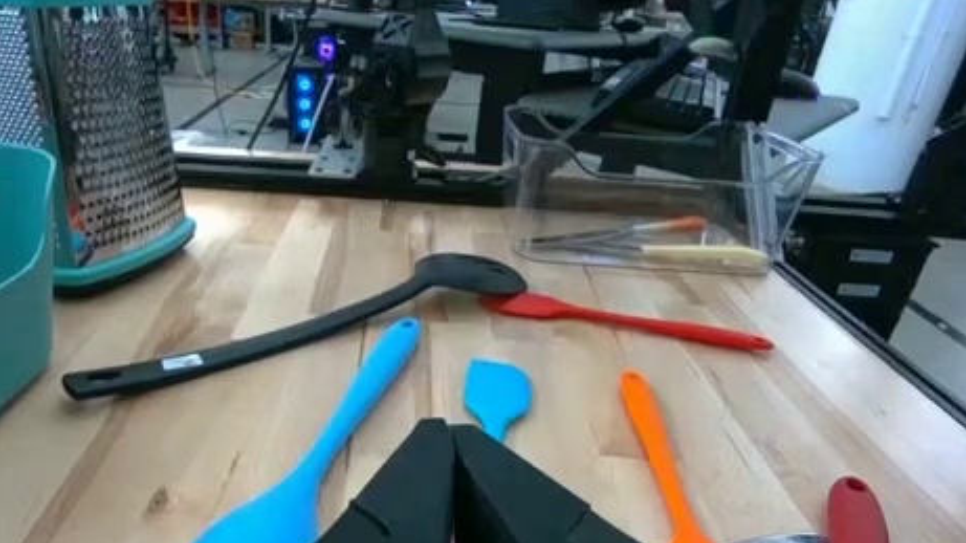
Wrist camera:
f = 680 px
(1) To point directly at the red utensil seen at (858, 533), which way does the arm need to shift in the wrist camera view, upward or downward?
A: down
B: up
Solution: A: down
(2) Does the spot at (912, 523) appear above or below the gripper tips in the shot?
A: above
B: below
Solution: B: below
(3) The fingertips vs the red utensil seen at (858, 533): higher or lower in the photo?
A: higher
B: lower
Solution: A: higher
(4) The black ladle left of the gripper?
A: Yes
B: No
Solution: B: No
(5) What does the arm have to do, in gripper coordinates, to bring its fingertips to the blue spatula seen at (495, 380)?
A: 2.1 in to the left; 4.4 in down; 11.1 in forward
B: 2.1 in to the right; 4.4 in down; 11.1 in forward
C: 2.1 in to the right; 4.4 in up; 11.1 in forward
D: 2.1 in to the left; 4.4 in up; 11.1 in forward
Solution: B: 2.1 in to the right; 4.4 in down; 11.1 in forward
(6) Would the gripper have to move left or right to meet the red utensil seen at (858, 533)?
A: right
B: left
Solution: A: right
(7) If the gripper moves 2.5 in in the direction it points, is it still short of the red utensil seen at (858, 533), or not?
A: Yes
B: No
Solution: A: Yes
